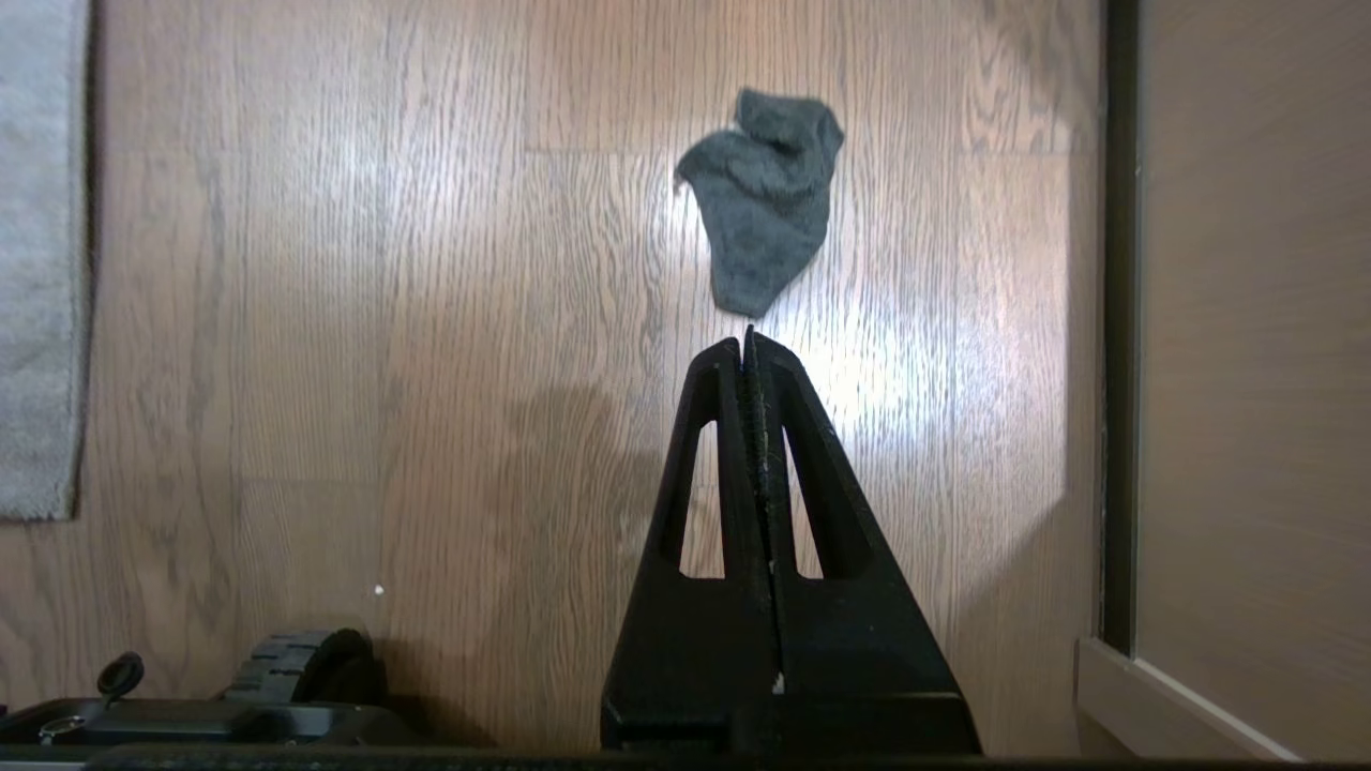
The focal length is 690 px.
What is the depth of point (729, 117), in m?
0.610
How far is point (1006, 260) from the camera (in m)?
0.597
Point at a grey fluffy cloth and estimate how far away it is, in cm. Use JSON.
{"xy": [754, 169], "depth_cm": 56.7}
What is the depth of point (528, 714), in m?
0.602
